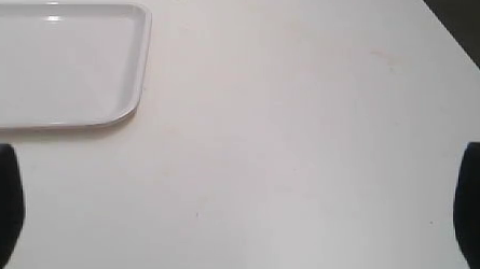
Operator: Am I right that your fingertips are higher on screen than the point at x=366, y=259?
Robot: Yes
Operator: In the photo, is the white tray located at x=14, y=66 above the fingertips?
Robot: Yes
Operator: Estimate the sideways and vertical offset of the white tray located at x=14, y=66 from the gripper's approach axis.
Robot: Left by 19.2 cm, down by 9.7 cm
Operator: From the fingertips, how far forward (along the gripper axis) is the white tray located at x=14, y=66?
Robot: Approximately 34.8 cm
